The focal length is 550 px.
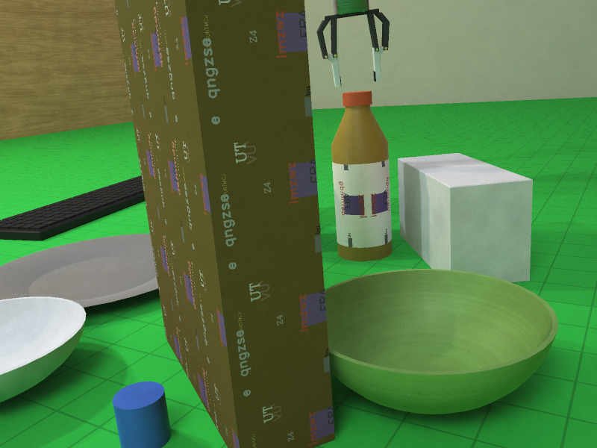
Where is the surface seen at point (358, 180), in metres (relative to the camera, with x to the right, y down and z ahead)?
(0.061, -0.044, 0.562)

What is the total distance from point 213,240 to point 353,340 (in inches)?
6.59

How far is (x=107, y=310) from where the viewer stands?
0.509m

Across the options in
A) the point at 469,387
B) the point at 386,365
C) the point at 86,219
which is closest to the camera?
the point at 469,387

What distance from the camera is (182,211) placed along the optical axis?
0.982ft

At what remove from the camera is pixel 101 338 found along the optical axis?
451 mm

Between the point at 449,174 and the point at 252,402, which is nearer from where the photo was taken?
the point at 252,402

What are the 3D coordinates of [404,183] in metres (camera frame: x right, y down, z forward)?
(0.118, -0.045, 0.617)

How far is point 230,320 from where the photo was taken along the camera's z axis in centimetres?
26.1

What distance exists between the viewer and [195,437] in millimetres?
315

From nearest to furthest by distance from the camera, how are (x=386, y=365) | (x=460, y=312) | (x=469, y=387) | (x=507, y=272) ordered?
1. (x=469, y=387)
2. (x=386, y=365)
3. (x=460, y=312)
4. (x=507, y=272)

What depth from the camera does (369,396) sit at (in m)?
0.302

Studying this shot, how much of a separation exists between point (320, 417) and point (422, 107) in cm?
250.0

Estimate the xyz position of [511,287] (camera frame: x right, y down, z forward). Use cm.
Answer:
(14.2, 4.2, 36.9)

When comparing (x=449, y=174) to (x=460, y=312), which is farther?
(x=449, y=174)

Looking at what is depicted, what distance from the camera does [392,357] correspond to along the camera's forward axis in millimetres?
377

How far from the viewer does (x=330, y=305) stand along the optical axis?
384 millimetres

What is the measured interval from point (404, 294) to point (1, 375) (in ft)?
0.882

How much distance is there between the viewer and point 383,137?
0.567 meters

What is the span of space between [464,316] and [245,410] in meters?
0.186

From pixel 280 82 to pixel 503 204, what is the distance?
297 mm
